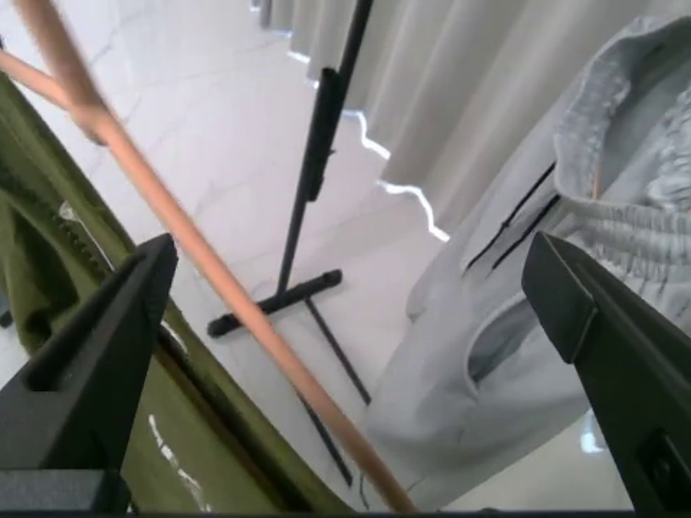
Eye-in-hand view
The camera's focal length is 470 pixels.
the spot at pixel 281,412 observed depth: 1.1 meters.
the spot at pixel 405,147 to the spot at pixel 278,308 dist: 0.7 meters.
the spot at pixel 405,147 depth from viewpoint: 1.5 meters.
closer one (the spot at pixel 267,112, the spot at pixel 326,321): The spot at pixel 326,321.
